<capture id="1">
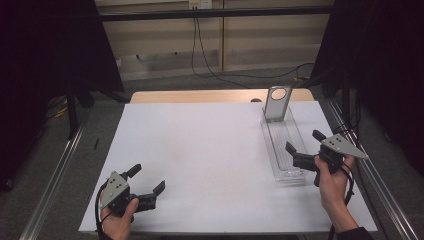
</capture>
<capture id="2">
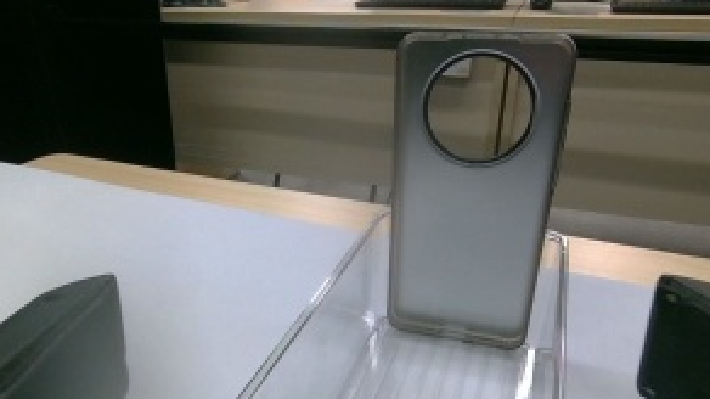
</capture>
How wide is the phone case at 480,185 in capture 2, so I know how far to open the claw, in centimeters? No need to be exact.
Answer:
8
